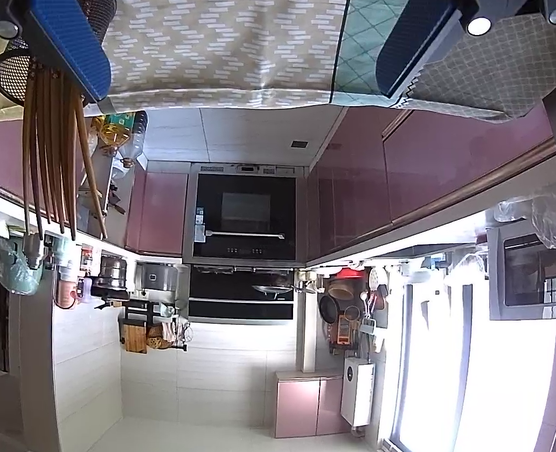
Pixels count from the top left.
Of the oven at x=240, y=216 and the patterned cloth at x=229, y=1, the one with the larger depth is the oven.
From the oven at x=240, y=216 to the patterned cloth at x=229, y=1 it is 2.260 m.
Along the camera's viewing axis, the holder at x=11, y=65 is 0.175 m out.
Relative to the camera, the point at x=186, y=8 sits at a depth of 0.239 m.
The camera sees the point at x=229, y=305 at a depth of 2.772 m.
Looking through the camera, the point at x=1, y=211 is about 0.736 m away.
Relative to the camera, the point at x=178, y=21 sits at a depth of 0.254 m.
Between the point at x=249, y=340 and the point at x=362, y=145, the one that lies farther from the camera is the point at x=249, y=340.
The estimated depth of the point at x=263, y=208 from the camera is 2.512 m.
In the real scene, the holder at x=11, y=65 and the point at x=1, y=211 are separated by 0.833 m, point to point.
